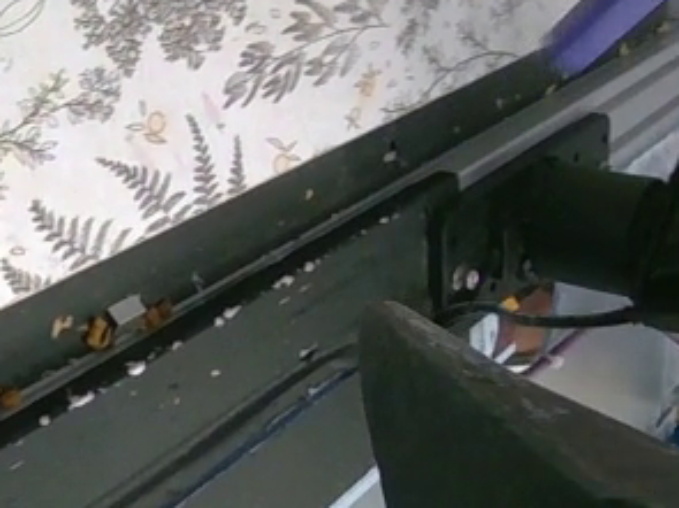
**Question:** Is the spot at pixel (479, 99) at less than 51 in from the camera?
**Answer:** Yes

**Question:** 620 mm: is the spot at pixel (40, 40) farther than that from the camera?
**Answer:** No

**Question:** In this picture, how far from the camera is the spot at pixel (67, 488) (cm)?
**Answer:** 32.2 cm

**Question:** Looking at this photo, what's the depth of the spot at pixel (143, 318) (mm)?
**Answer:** 360 mm

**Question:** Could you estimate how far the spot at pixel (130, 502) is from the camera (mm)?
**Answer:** 350 mm

